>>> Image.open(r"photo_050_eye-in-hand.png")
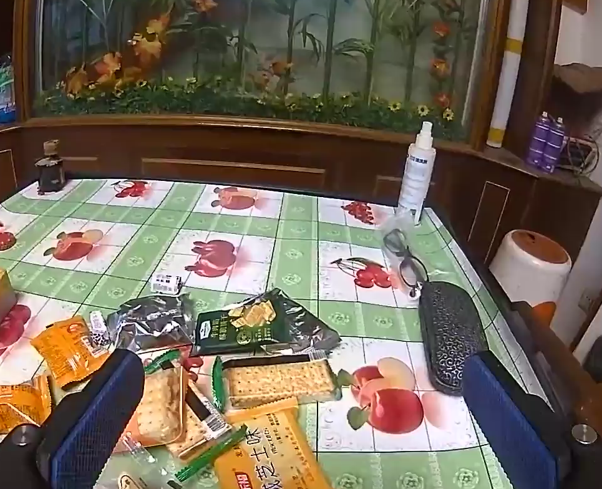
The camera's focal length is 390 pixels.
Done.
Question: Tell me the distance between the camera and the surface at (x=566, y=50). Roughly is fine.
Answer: 50 inches.

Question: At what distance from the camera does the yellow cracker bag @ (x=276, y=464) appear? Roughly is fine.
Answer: 9 inches.

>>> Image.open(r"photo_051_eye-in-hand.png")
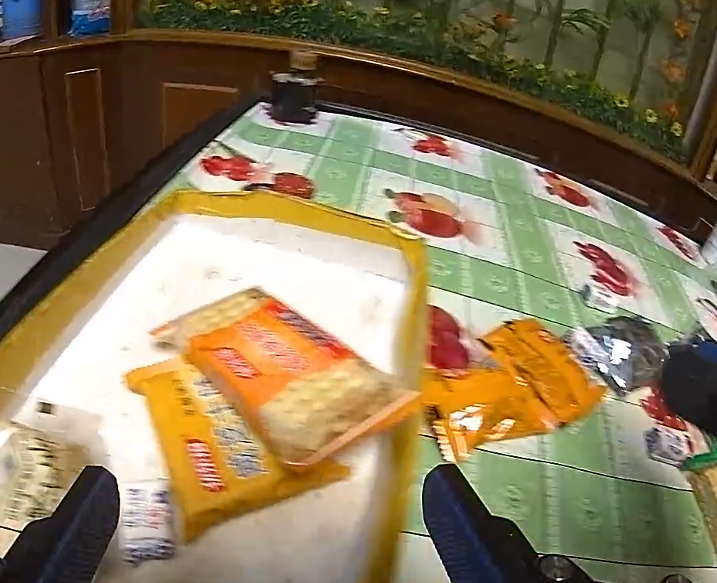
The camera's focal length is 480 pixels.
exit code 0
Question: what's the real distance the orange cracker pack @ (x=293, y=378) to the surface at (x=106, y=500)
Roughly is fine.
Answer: 4 inches.

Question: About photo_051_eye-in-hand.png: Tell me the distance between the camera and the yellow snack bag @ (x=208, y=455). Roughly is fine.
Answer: 7 inches.

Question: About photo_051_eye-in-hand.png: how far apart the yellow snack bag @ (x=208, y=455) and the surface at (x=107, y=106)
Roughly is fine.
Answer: 54 inches.

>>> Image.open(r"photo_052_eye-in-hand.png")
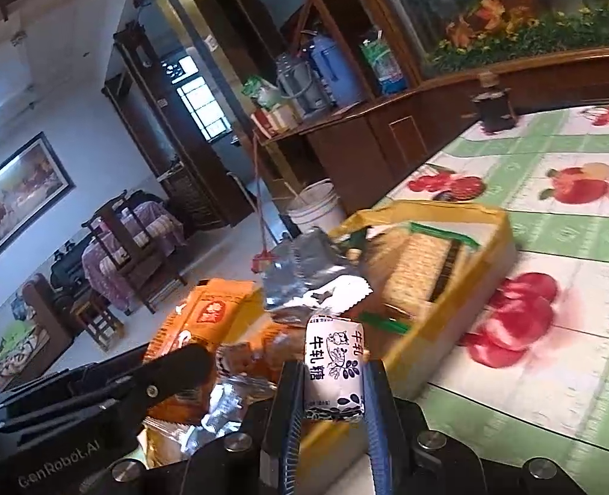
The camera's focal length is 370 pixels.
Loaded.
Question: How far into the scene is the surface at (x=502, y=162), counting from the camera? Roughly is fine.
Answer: 16 inches.

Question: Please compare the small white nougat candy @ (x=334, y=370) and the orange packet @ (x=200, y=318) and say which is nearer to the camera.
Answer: The small white nougat candy.

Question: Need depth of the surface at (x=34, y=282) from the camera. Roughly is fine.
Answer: 143 inches.

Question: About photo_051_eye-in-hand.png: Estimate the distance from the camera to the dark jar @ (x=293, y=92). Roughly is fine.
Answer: 22 inches.

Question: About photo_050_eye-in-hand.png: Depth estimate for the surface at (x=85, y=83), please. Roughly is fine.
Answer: 47 inches.

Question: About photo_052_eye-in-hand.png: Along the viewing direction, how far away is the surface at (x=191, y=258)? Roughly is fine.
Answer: 146 inches.

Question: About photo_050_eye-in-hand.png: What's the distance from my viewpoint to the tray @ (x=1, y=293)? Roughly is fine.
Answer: 13 inches.

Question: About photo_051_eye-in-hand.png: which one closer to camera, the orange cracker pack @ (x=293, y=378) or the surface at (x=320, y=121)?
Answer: The orange cracker pack @ (x=293, y=378).

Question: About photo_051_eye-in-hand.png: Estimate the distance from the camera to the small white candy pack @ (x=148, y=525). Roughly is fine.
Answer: 6 inches.

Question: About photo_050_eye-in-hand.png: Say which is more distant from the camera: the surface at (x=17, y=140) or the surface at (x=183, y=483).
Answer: The surface at (x=17, y=140).

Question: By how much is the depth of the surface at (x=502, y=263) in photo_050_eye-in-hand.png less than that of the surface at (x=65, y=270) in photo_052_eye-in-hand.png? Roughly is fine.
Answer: 109 inches.

